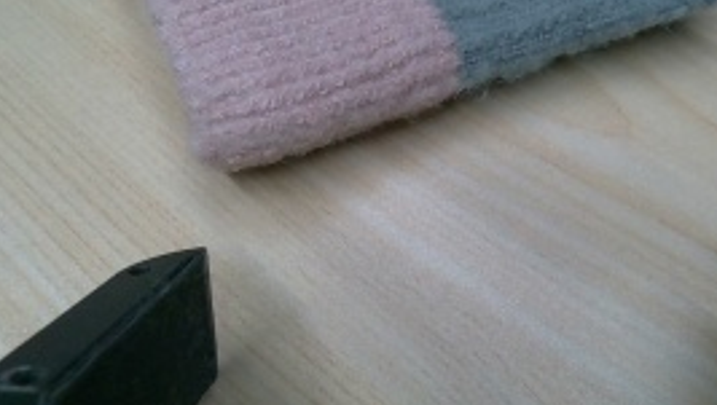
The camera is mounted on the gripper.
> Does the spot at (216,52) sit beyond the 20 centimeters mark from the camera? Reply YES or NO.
NO
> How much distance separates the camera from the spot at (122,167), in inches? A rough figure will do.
About 5 inches.
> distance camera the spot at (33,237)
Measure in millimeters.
Roughly 118 millimeters from the viewpoint.
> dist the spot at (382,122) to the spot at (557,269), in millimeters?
Estimated: 44 millimeters.
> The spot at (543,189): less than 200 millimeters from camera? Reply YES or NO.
YES
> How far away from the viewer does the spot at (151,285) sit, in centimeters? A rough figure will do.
7 centimeters or so.
